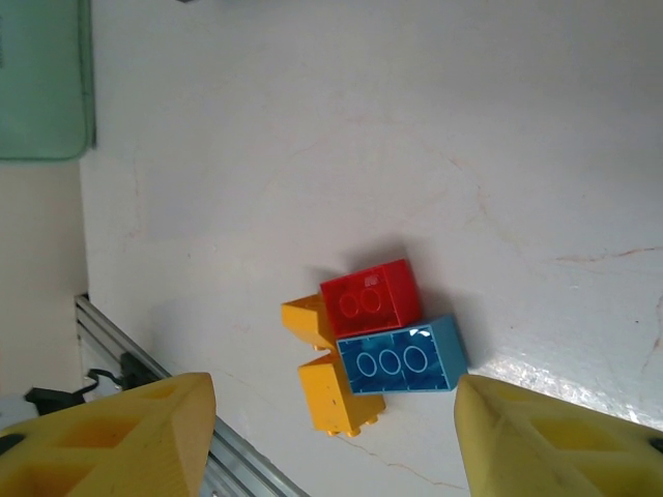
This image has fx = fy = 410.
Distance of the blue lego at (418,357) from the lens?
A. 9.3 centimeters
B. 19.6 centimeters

B. 19.6 centimeters

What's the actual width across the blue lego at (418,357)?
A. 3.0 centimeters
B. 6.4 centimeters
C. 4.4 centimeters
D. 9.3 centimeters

A. 3.0 centimeters

